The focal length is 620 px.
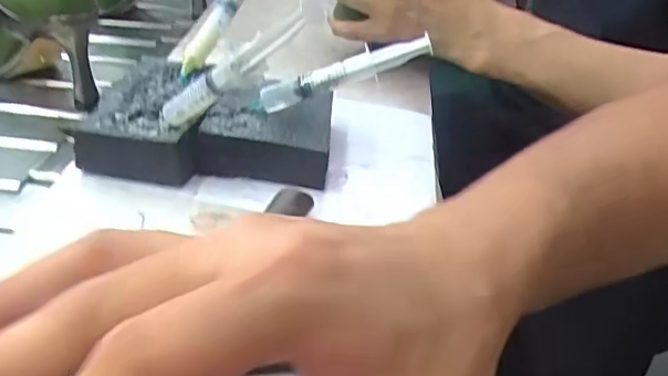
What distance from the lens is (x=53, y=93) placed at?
0.657 meters

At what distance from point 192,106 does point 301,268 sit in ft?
0.860

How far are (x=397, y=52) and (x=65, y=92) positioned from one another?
40.6 cm

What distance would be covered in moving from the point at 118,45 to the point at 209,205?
477 mm

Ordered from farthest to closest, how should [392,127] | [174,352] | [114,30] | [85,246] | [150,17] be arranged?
[150,17] → [114,30] → [392,127] → [85,246] → [174,352]

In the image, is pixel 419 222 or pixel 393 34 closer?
pixel 419 222

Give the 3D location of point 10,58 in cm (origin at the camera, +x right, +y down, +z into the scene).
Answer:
(-32.9, -13.2, 63.0)

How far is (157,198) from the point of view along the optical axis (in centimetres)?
39.6

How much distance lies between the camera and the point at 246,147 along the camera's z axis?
15.92 inches

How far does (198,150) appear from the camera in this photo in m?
0.410

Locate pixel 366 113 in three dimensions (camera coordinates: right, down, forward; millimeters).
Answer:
(28, -64, 530)

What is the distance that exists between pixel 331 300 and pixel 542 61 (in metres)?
0.435

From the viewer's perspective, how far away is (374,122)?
0.531 m

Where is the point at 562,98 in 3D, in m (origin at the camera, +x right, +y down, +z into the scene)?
(0.204, -0.080, 0.555)

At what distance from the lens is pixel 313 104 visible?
0.428m

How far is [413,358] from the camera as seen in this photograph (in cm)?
16.6

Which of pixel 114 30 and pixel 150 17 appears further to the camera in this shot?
pixel 150 17

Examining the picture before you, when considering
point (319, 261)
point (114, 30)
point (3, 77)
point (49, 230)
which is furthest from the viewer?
point (114, 30)

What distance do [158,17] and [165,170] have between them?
0.564 m

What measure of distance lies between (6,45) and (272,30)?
27.6 centimetres

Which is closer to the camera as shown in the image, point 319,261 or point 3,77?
point 319,261

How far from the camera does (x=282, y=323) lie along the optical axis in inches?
5.92

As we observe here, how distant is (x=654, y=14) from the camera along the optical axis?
1.927ft
